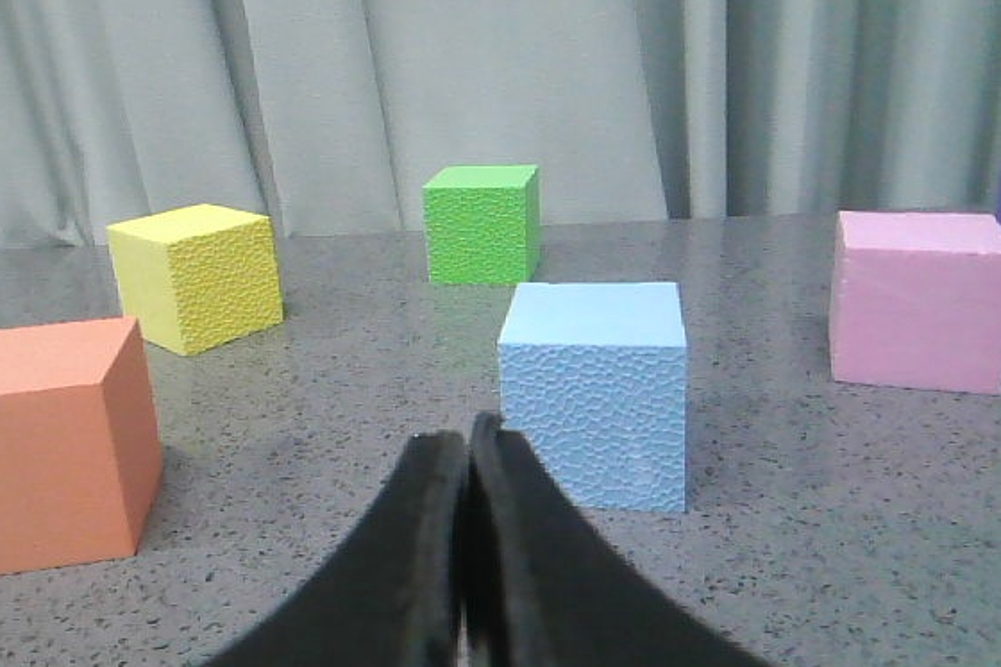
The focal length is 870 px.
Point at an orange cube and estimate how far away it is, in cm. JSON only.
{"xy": [27, 442], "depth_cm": 26.8}
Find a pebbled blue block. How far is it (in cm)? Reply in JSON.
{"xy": [592, 392], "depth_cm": 28.3}
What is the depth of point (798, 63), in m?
0.623
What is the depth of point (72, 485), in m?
0.275
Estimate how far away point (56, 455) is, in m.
0.271
